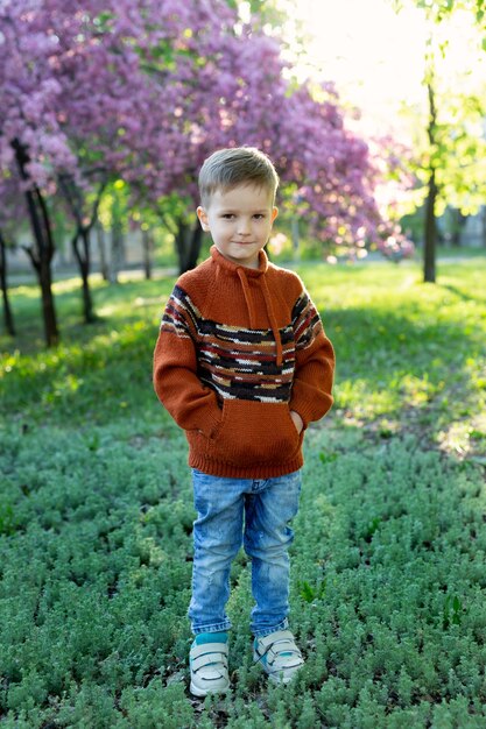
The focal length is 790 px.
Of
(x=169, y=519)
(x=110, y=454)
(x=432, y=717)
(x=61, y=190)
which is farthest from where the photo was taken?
(x=61, y=190)

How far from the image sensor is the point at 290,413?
2947mm

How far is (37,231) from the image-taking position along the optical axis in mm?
12023

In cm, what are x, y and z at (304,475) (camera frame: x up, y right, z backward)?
(-77, 42, -540)

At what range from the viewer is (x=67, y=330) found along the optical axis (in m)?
16.5

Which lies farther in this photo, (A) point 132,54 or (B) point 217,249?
(A) point 132,54

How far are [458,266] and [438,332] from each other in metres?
18.3

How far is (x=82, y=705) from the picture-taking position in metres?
2.90

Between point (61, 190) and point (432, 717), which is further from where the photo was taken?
point (61, 190)

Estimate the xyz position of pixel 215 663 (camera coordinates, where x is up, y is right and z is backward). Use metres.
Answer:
(-1.17, -0.11, -3.07)

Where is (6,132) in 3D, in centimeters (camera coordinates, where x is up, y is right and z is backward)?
(311, -316, -1050)

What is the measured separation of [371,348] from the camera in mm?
10250

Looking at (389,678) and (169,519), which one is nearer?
(389,678)

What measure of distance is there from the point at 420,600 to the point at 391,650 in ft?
1.60

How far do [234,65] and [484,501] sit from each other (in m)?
8.77

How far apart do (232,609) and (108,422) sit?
13.6ft

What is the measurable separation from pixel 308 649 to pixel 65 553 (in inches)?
60.9

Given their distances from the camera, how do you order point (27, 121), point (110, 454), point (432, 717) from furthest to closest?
1. point (27, 121)
2. point (110, 454)
3. point (432, 717)

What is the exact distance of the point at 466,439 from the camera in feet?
20.2

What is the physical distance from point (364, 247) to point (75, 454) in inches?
364

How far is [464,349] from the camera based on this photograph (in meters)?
9.79

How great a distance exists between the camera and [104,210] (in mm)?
27125

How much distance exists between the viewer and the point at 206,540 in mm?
2971
